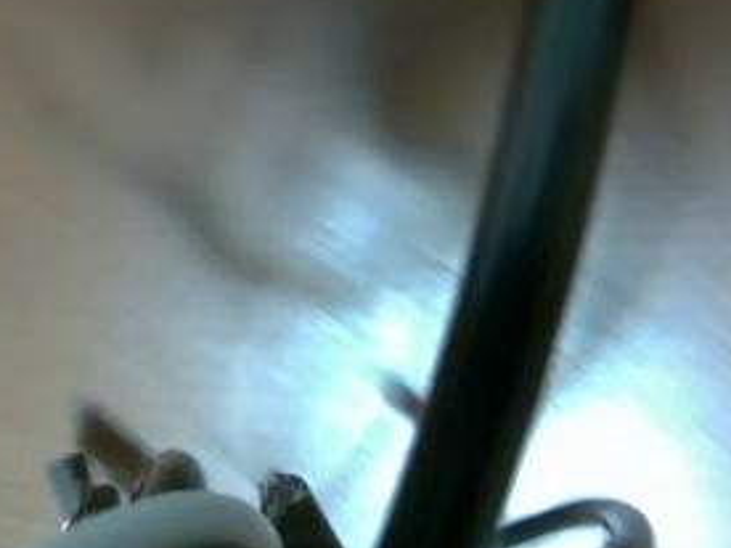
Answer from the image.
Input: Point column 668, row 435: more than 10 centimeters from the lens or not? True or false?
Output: True.
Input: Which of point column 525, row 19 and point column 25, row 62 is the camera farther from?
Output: Looks like point column 25, row 62.
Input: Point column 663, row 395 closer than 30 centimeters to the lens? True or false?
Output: True.
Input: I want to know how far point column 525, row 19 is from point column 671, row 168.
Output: Just about 3 centimeters.
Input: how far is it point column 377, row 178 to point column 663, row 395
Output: approx 5 centimeters
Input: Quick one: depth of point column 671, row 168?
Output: The camera is 13 centimeters from point column 671, row 168.
